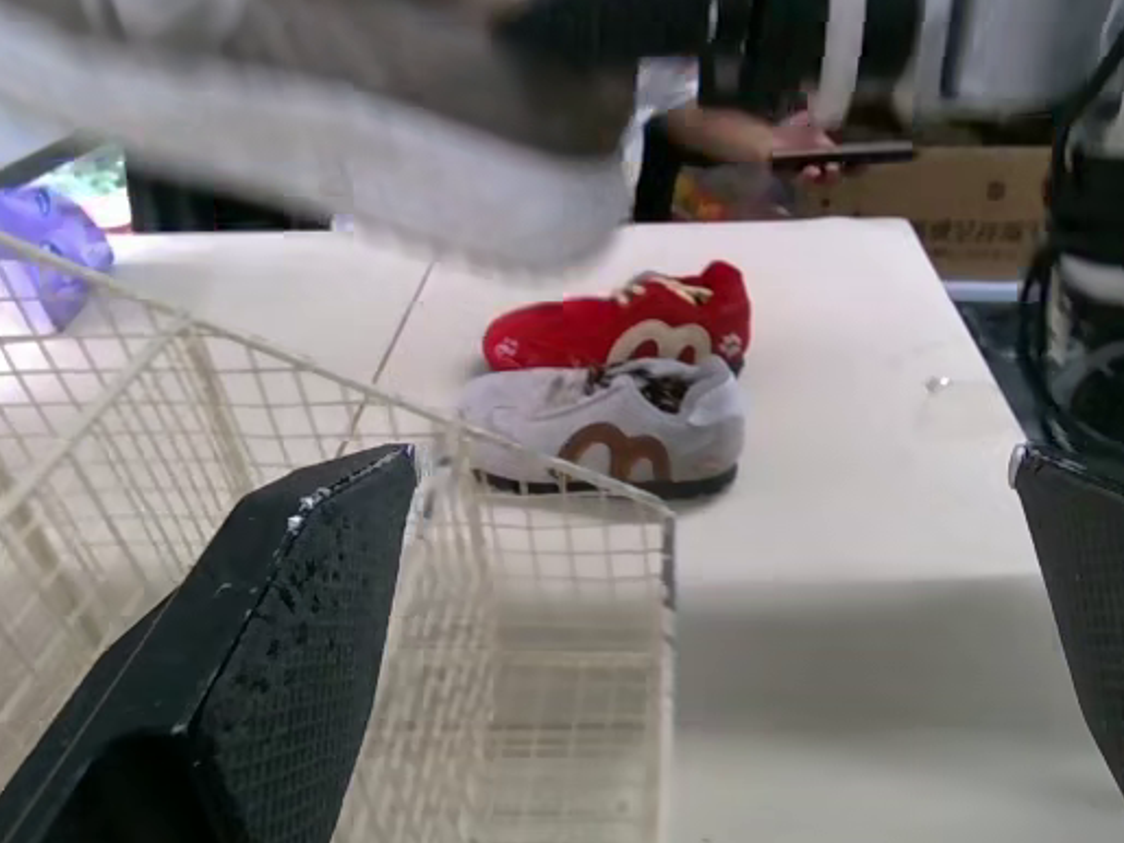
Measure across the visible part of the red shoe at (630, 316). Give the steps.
Actual span ≈ 13.8 cm
Edge pixels: (505, 316), (749, 316)
Span in pixels = 749 − 505 = 244 px
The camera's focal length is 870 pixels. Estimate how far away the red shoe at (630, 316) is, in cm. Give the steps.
Distance from the camera = focal length × actual span / span in pixels = 870 × 13.8 / 244 = 49.2 cm
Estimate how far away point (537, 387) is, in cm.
42.8
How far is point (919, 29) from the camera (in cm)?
26.2
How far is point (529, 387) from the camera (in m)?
0.431
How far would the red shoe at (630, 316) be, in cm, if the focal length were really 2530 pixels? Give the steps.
Distance from the camera = focal length × actual span / span in pixels = 2530 × 13.8 / 244 = 143.1 cm
